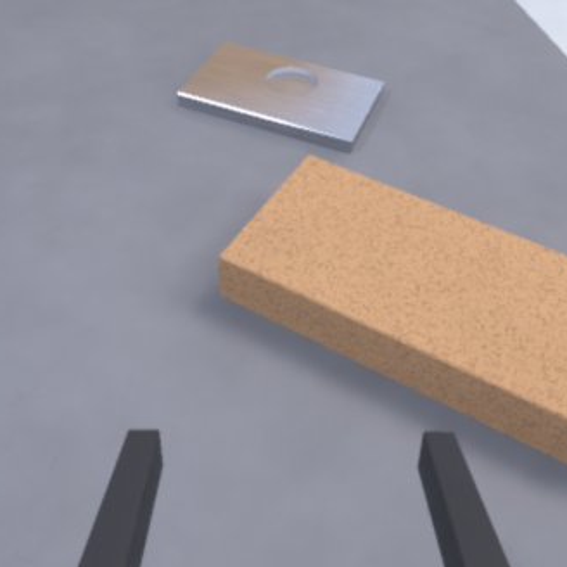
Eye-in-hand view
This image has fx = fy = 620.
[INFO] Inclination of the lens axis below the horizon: 50 deg
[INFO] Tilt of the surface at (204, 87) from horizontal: 0 deg
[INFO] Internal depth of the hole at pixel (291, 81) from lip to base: 0.4 centimetres
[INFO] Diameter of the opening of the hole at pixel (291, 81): 3.3 centimetres
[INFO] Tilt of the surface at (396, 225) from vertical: 90 deg
